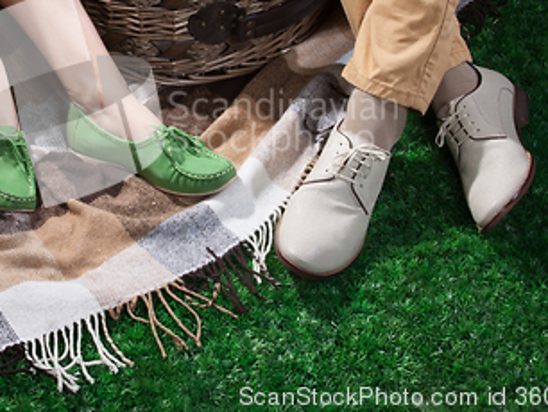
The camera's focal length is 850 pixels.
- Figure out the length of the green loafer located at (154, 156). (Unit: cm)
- 22.7cm.
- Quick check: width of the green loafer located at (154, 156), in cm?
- 7.4cm.
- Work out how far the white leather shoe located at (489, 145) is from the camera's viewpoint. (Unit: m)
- 1.117m.
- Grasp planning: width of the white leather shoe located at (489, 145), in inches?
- 4.3in.
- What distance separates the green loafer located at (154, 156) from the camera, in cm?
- 112.4cm.
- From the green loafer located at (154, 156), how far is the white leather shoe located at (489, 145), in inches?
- 17.3in.
